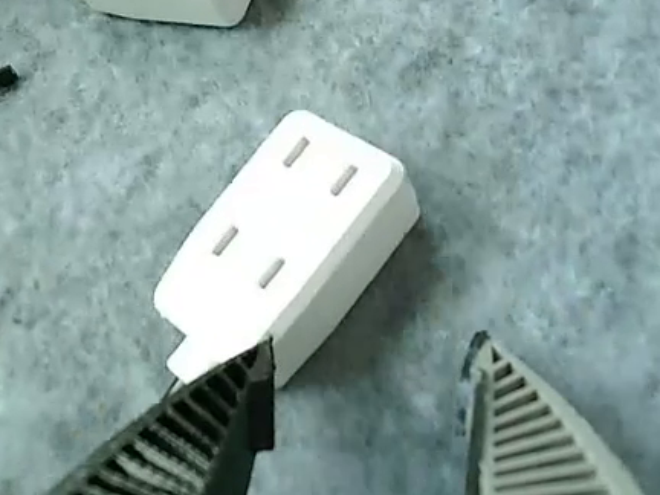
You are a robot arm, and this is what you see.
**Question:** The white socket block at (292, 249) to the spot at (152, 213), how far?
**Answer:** about 0.046 metres

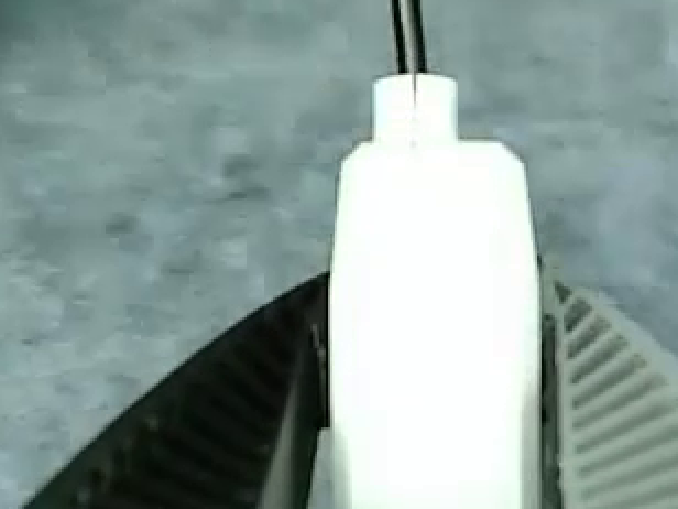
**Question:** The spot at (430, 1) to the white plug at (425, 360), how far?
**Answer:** about 0.053 metres

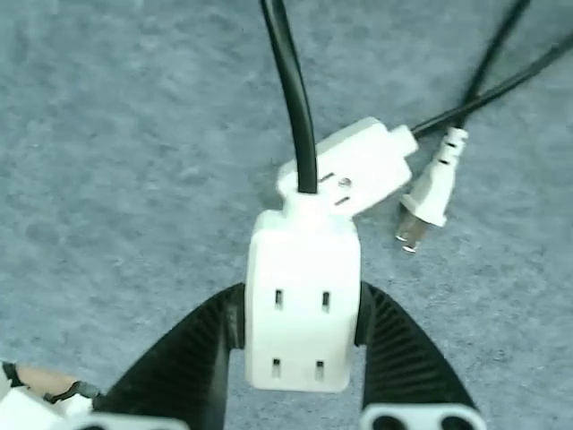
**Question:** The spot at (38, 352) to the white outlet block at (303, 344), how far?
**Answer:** about 0.200 metres

